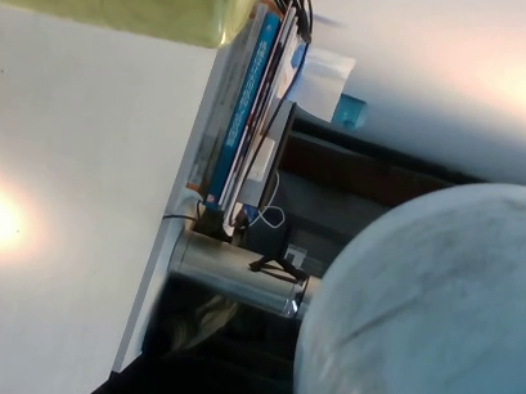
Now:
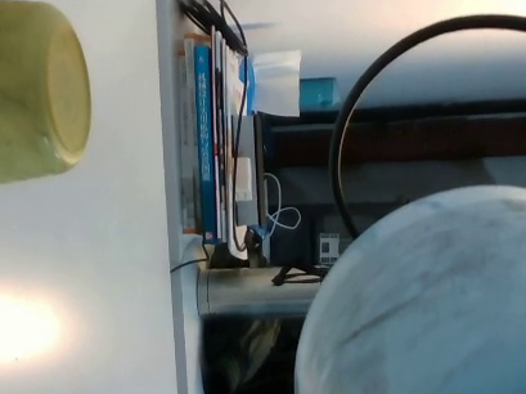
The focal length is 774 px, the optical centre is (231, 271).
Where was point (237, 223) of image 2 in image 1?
[238, 198]
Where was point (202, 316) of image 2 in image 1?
[170, 272]
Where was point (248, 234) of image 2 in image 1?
[241, 214]
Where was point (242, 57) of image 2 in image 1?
[304, 42]
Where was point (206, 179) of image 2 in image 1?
[229, 144]
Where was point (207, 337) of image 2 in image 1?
[167, 294]
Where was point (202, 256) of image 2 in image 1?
[193, 216]
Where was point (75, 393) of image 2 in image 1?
[48, 291]
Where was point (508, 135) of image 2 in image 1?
hidden
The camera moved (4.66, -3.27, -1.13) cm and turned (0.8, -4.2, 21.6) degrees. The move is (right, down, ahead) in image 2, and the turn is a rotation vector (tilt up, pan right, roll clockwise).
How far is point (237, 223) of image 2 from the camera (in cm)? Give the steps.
Match in image 1: (238, 198)
Lens distortion: small
Corrected for the turn = (238, 198) rotated by (-0.8, 4.2, -21.6) degrees = (268, 200)
Disparity in x = 268 - 237 = 31 px
Pixels from centre = 268 - 231 = 37 px
Depth = (focal length * move right - pixels from centre * move ahead) / disparity = (774 * 4.66 - 37 * (-1.13)) / 31 = (3606.84 - (-41.81)) / 31 = 3648.65 / 31 = 117.7 cm
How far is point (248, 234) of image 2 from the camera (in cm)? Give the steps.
Match in image 1: (241, 214)
Lens distortion: small
Corrected for the turn = (241, 214) rotated by (-0.8, 4.2, -21.6) degrees = (277, 214)
Disparity in x = 277 - 248 = 29 px
Pixels from centre = 277 - 231 = 46 px
Depth = (focal length * move right - pixels from centre * move ahead) / disparity = (774 * 4.66 - 46 * (-1.13)) / 29 = (3606.84 - (-51.98)) / 29 = 3658.82 / 29 = 126.2 cm
